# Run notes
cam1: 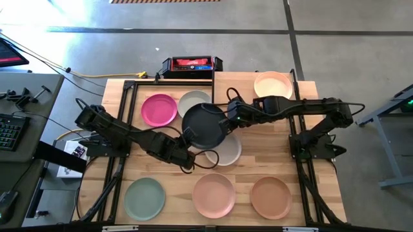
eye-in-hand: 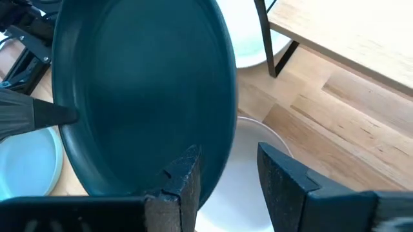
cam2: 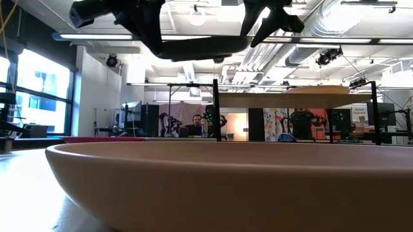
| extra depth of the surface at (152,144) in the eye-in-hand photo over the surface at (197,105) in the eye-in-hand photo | 1.2 inches |
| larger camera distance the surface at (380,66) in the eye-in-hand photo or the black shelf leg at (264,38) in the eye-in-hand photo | the black shelf leg at (264,38) in the eye-in-hand photo |
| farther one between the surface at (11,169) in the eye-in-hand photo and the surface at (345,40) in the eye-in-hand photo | the surface at (11,169) in the eye-in-hand photo |
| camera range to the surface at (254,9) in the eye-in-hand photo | 14.2 inches |
